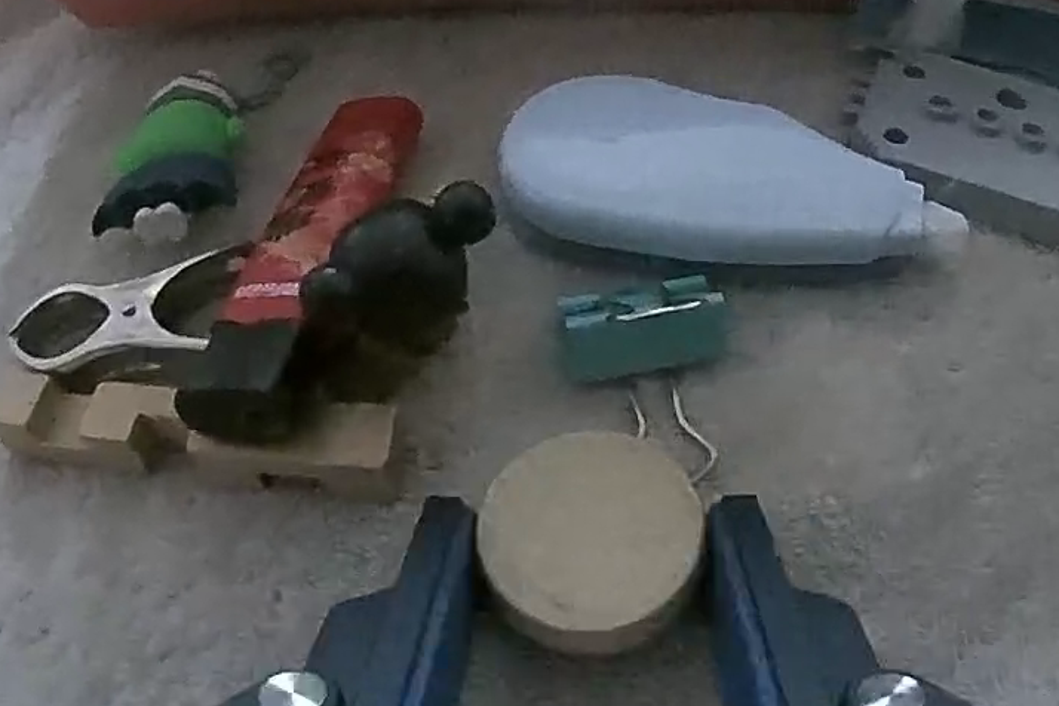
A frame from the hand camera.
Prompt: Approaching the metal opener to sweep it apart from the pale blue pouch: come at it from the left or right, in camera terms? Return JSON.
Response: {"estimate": "right"}

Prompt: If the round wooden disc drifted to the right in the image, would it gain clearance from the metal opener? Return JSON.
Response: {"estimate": "yes"}

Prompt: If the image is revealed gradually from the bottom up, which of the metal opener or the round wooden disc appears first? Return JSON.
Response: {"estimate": "the round wooden disc"}

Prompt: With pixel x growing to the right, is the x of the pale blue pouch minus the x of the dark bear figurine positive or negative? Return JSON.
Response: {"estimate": "positive"}

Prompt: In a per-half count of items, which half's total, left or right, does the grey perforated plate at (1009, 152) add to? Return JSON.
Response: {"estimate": "right"}

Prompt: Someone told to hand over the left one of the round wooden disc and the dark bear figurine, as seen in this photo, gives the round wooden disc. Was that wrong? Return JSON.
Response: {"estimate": "yes"}

